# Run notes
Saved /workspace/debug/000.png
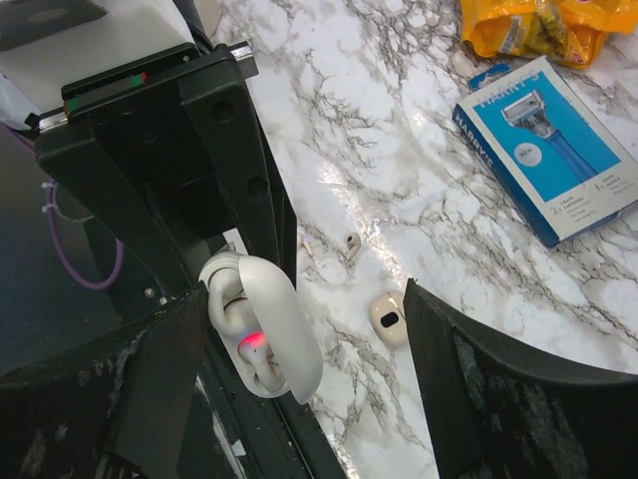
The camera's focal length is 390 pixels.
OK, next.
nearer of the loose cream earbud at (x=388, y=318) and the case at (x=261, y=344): The case
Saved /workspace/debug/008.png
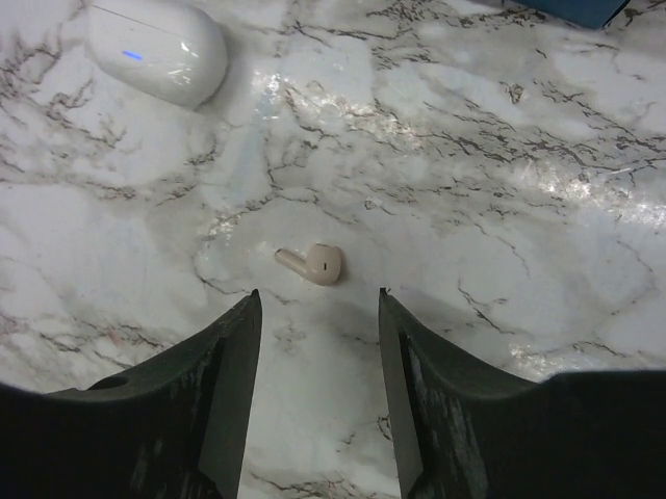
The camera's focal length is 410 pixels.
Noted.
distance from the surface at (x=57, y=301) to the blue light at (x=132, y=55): 0.15 m
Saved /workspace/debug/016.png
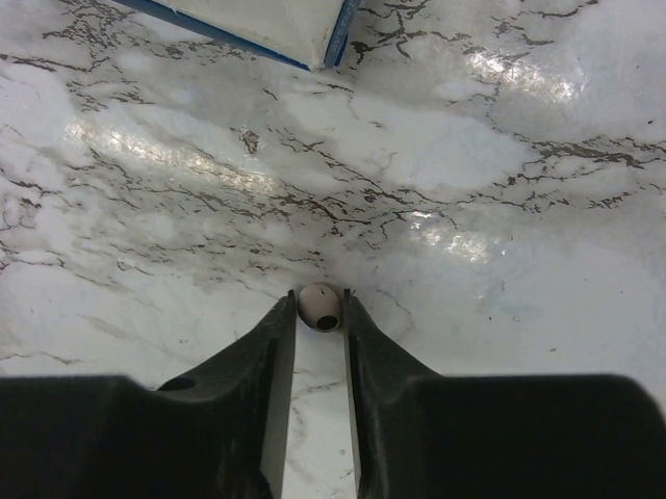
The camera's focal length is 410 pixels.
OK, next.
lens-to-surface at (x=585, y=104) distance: 0.12 m
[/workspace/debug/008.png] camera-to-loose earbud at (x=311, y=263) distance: 0.18 m
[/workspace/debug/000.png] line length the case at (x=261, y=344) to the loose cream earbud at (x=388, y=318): 0.26 m
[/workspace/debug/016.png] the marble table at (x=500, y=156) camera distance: 0.13 m
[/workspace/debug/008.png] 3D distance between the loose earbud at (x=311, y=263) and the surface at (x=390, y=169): 0.05 m
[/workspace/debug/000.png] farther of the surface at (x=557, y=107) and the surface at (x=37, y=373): The surface at (x=557, y=107)
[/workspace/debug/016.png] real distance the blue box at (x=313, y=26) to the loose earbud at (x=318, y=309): 0.09 m
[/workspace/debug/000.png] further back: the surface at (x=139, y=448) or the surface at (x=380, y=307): The surface at (x=380, y=307)
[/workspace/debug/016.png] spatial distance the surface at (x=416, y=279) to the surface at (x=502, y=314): 0.04 m
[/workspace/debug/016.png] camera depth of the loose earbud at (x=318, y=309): 0.15 m
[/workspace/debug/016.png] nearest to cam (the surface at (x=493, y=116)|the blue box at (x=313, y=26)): The blue box at (x=313, y=26)
